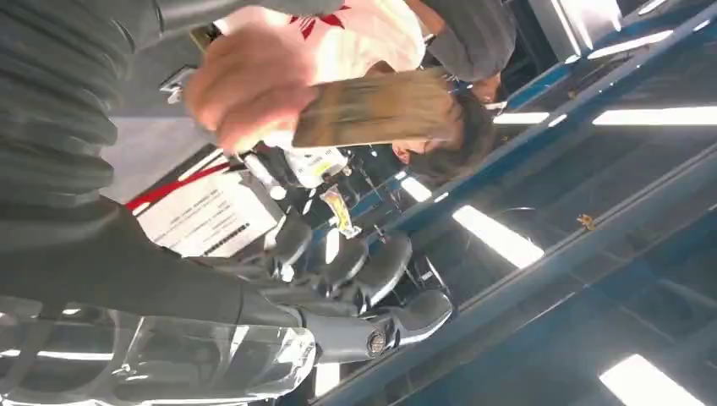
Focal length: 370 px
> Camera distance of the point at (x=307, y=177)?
~6.9ft
